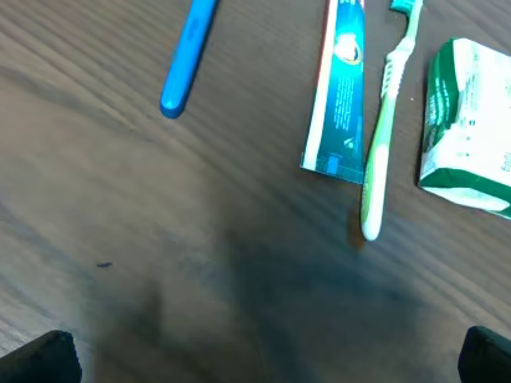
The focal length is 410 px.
Suppose the picture is mirrored left-to-right. Is the green-white packet @ (481, 146) then to the left or right of the toothpaste tube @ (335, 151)?
Answer:
left
Looking through the wrist camera, on which side of the gripper would you find the green-white packet @ (481, 146): left or right?
Answer:
right
Which of the image's two halves, left or right, should you print if you want the toothpaste tube out of the print?
Answer:
left
